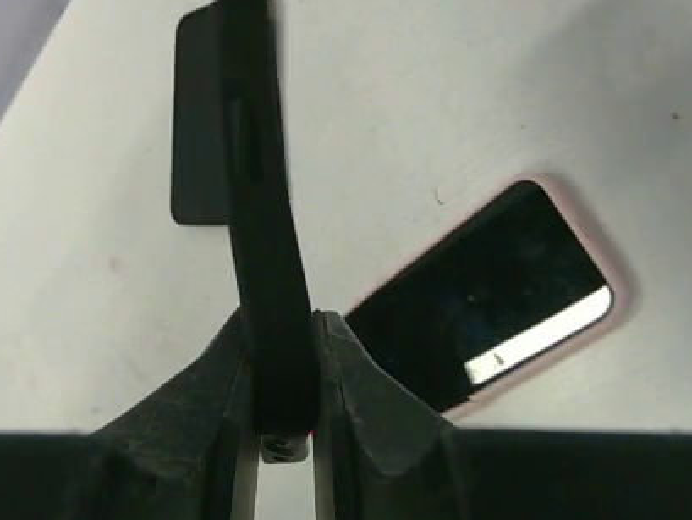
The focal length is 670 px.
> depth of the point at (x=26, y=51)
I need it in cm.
around 65.7 centimetres
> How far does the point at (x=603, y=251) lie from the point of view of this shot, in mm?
around 275 millimetres
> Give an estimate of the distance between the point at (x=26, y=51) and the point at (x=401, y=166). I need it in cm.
around 50.2 centimetres
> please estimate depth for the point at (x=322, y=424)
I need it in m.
around 0.102 metres
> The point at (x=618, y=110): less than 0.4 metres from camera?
yes
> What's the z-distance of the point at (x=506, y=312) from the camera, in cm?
around 29.7 centimetres
